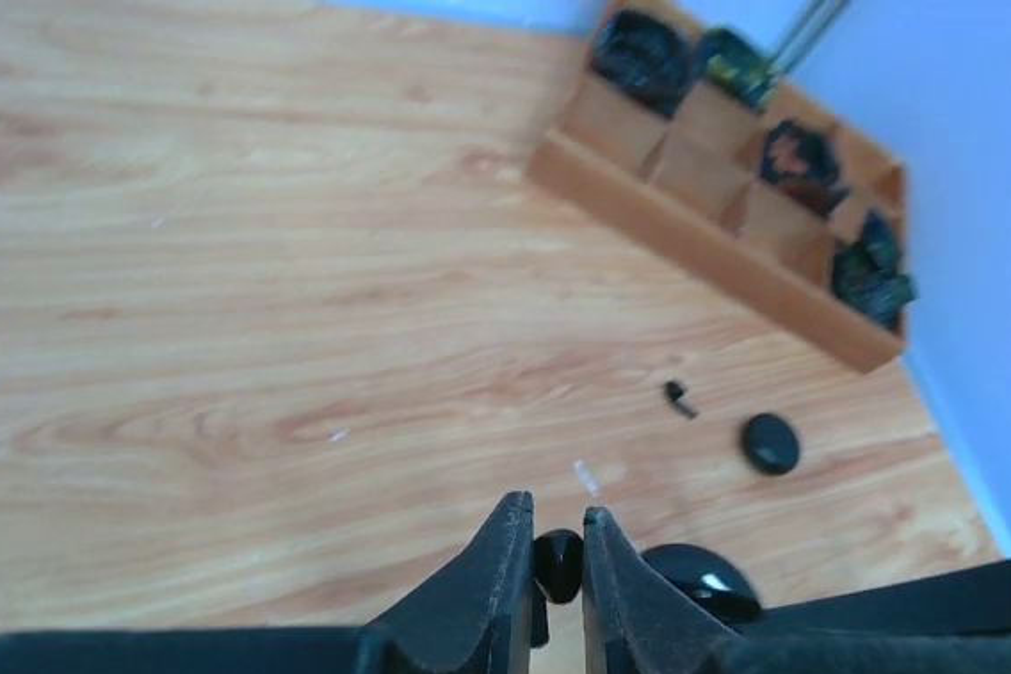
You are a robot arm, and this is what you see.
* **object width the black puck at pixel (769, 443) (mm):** 48
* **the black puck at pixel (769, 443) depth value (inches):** 20.1
